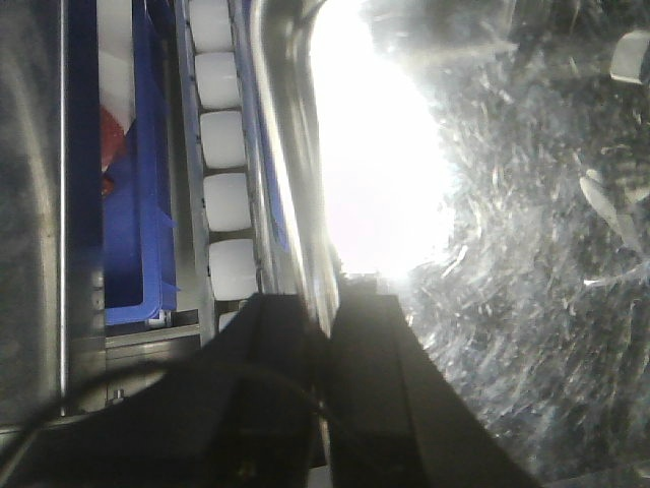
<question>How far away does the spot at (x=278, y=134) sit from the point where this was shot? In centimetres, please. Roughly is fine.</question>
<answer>The z-distance from the camera to the spot at (x=278, y=134) is 21 cm.</answer>
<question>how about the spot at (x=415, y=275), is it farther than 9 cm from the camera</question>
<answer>Yes.</answer>
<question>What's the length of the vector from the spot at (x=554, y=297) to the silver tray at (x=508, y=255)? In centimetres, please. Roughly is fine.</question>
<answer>The vector from the spot at (x=554, y=297) to the silver tray at (x=508, y=255) has a length of 3 cm.</answer>
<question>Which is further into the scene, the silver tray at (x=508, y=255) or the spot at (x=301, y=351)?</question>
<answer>Depth comparison of the silver tray at (x=508, y=255) and the spot at (x=301, y=351): the farther is the silver tray at (x=508, y=255).</answer>
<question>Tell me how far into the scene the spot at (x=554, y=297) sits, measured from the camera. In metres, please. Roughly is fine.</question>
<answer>In this image, the depth of the spot at (x=554, y=297) is roughly 0.23 m.</answer>
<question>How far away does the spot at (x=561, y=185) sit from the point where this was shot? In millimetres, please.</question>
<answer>From the viewpoint of this photo, the spot at (x=561, y=185) is 226 mm away.</answer>
